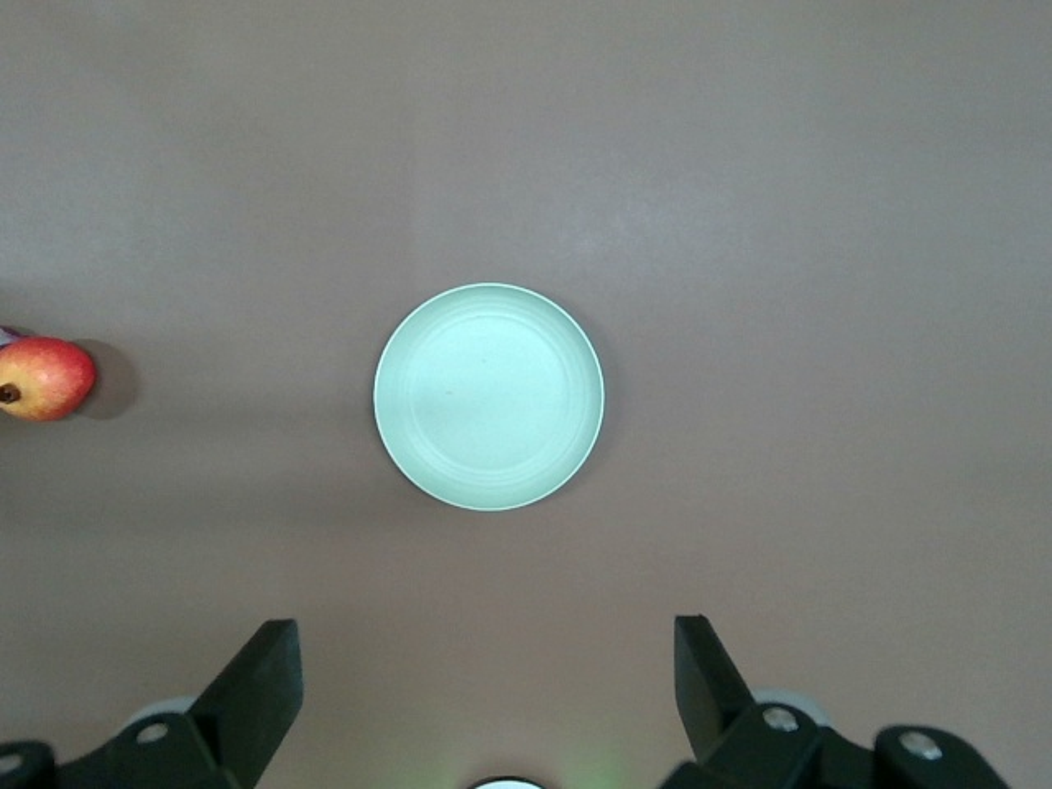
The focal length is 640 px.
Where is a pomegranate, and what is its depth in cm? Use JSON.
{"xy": [46, 380], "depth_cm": 57.5}
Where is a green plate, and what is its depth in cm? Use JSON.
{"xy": [489, 398], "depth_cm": 64.1}
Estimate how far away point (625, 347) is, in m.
0.644
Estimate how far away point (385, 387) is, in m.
0.625
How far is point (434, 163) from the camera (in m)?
0.611
